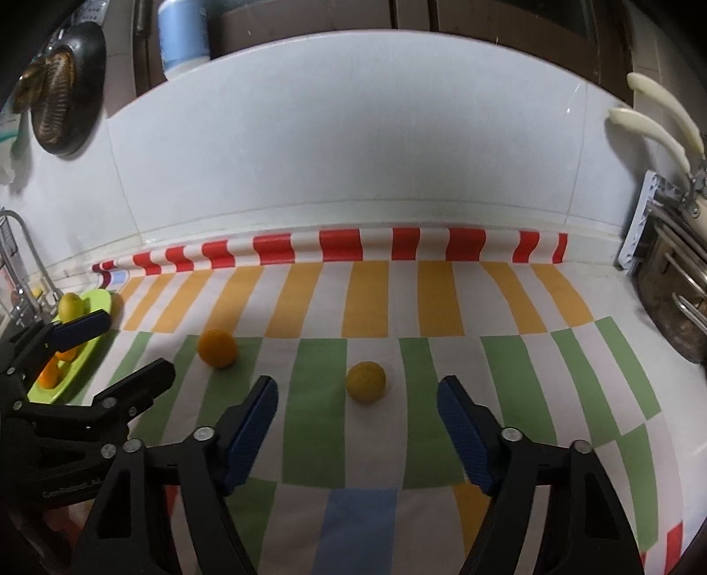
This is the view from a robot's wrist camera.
**The spot at (493, 185): more than 46 centimetres from the lens or not? Yes or no?**
No

**Work out whether the spot at (439, 115) or the spot at (321, 480) is the more distant one.**
The spot at (439, 115)

**Estimate the true distance between the spot at (328, 323) and the spot at (321, 480). Report lengths in cm. Roughly is fine. Don't use digits.**
Thirteen centimetres

